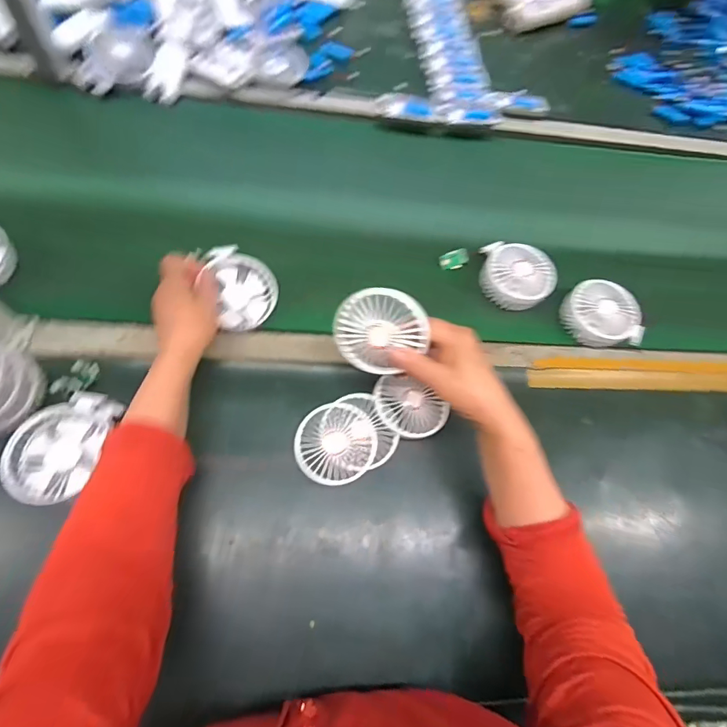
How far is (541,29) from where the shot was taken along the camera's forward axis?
2.778 ft

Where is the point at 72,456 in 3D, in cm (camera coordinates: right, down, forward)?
(-28.2, 9.1, 40.7)

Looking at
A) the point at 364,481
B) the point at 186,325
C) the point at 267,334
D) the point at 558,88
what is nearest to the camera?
the point at 186,325

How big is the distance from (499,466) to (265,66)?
68.3 cm

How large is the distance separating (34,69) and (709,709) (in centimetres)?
114.6

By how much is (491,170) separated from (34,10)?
0.67 m

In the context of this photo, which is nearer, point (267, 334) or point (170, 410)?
point (170, 410)

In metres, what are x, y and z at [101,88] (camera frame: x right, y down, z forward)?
(-0.384, -0.399, 0.638)

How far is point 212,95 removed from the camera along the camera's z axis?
0.66 m

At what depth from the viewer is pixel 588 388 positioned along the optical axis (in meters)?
0.55

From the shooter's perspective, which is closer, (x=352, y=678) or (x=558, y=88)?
(x=352, y=678)

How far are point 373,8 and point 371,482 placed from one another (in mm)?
856

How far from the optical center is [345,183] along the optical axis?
0.72 meters

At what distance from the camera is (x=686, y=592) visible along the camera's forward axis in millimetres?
465

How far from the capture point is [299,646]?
40.2 centimetres

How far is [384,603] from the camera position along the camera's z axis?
428 mm

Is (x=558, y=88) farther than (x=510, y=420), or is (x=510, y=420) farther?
(x=558, y=88)

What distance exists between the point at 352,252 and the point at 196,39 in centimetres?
39.3

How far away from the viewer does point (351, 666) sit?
40.2 cm

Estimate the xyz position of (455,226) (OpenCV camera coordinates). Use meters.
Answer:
(0.154, -0.228, 0.733)

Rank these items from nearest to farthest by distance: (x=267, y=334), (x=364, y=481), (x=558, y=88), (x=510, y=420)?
1. (x=510, y=420)
2. (x=364, y=481)
3. (x=267, y=334)
4. (x=558, y=88)

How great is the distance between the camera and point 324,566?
43.6 centimetres

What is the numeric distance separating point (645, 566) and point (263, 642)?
422 mm
